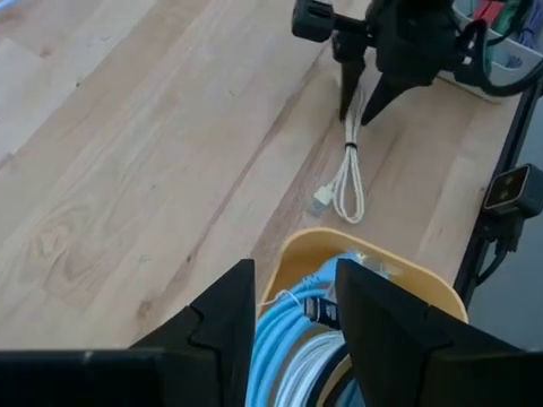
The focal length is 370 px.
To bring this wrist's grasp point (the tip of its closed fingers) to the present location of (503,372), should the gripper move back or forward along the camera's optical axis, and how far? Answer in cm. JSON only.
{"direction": "back", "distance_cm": 6.6}

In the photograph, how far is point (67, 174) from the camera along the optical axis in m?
0.334

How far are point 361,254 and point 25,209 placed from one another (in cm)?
29.3

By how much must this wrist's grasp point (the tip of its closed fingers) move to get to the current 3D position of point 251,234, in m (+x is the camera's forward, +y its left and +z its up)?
(0.234, 0.025, -0.009)

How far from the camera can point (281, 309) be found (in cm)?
26.8

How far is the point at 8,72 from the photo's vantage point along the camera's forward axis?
356 mm

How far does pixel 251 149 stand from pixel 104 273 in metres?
0.180

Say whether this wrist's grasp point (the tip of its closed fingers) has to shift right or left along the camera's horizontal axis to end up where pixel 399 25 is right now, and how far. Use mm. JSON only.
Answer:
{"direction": "right", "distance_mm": 93}

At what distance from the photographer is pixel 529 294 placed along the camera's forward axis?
127.3cm

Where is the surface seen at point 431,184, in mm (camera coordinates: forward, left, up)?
(391, -168, 20)

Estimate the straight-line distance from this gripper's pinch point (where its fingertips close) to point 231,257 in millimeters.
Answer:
231

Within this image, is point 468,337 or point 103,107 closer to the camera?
point 468,337

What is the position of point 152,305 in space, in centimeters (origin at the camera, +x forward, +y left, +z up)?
(31.0, 10.3, -8.8)

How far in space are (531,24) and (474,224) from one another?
26.9 centimetres

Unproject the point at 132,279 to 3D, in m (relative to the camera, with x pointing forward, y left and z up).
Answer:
(0.314, 0.121, -0.067)

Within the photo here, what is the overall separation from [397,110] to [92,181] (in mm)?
329

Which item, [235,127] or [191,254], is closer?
[191,254]

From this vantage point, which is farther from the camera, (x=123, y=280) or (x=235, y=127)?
(x=235, y=127)

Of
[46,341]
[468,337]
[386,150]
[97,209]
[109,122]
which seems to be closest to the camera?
[468,337]

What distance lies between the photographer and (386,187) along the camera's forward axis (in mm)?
382

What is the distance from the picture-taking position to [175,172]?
1.152ft

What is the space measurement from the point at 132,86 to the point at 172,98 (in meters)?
0.043

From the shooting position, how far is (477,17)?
0.432 meters

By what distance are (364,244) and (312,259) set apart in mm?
44

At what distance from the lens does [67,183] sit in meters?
0.332

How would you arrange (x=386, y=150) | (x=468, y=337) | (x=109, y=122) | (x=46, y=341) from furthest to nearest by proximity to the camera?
(x=386, y=150), (x=109, y=122), (x=46, y=341), (x=468, y=337)

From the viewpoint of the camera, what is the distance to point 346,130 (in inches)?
15.51
